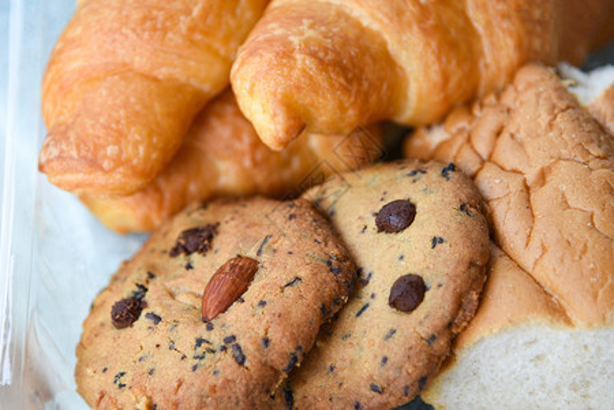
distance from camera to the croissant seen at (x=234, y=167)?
241 mm.
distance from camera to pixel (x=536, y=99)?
215 mm.
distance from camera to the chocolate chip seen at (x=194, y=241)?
223 mm.
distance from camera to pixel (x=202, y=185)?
243 mm.
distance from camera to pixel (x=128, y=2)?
227 mm.
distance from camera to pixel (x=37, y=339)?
239 mm.
